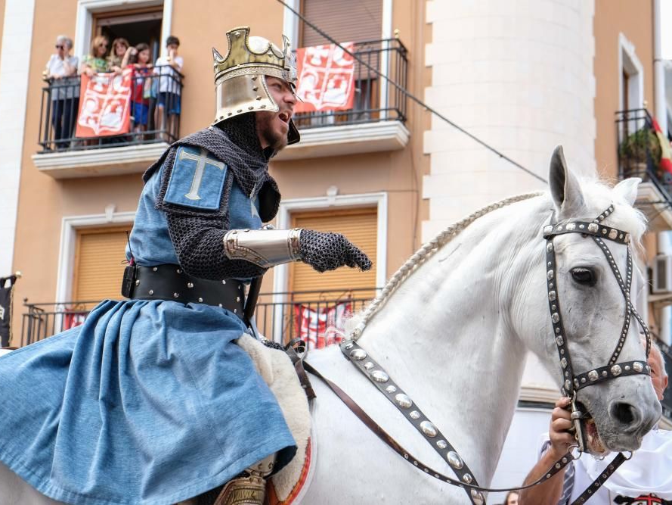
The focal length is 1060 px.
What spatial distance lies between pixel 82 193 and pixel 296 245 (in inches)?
482

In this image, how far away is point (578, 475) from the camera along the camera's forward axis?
16.8 ft

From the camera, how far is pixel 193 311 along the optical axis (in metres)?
3.70

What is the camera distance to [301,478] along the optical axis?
3.51 m

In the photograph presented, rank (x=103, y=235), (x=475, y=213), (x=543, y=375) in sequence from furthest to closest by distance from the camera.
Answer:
(x=103, y=235) > (x=543, y=375) > (x=475, y=213)

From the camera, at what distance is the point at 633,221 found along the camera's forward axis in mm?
3804

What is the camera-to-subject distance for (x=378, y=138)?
13408mm

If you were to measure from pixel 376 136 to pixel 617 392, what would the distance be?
10133mm

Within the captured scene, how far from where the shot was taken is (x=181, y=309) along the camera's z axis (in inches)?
145

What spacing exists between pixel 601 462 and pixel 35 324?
36.3ft

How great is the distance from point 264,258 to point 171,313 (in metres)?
0.42

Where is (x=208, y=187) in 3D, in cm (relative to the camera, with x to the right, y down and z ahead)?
(-45, -23, 372)

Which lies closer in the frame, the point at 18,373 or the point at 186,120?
the point at 18,373

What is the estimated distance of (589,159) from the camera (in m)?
14.5

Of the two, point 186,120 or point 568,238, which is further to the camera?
point 186,120

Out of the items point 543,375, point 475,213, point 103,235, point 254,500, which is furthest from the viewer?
point 103,235

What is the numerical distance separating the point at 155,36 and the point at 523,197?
12836 mm

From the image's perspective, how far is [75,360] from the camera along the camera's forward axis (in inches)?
144

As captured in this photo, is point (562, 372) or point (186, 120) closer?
point (562, 372)

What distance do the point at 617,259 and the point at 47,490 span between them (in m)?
2.08

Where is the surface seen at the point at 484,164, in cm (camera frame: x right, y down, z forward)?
(189, -112, 1350)

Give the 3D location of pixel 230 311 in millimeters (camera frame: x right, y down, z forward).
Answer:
(-389, 217, 3889)

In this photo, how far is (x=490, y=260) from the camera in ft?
12.8
